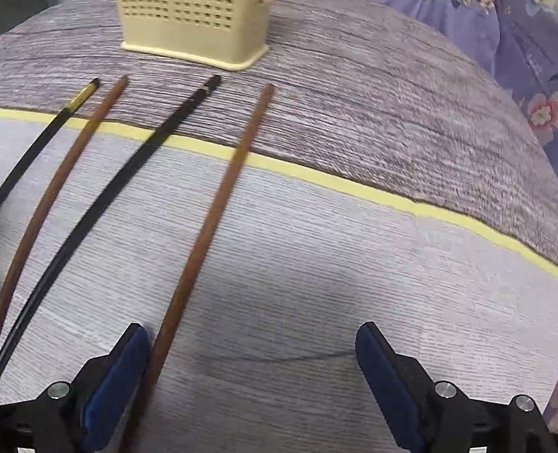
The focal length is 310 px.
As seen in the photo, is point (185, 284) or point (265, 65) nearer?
point (185, 284)

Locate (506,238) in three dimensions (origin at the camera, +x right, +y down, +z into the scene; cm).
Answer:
(15.8, 0.6, 17.3)

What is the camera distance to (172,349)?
11.2 centimetres

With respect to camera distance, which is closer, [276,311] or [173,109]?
[276,311]

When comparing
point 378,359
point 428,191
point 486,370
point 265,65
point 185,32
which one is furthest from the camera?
point 265,65

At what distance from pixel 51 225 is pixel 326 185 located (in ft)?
0.495

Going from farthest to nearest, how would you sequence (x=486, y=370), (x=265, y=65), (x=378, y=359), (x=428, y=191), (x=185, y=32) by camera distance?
(x=265, y=65)
(x=185, y=32)
(x=428, y=191)
(x=486, y=370)
(x=378, y=359)

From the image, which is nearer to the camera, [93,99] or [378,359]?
[378,359]

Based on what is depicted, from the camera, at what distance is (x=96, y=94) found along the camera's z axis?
19.1 cm

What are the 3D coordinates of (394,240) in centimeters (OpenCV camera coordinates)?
(6.1, 0.7, 15.8)

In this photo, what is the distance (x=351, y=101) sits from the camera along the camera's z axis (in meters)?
0.225

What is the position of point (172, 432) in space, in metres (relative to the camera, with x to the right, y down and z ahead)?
(-0.039, 0.078, 0.093)

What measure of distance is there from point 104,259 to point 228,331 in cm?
6.6

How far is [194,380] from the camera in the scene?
0.350 feet

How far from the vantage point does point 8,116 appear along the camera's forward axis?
0.559 feet

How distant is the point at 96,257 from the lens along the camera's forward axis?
0.127 metres

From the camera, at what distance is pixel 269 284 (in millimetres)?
134

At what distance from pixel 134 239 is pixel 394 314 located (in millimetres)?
127

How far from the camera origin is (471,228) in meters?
0.171

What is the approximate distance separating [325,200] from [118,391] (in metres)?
0.132

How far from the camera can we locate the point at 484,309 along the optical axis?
0.141 meters

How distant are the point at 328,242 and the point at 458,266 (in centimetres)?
7.9

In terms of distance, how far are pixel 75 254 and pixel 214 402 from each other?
3.70 inches
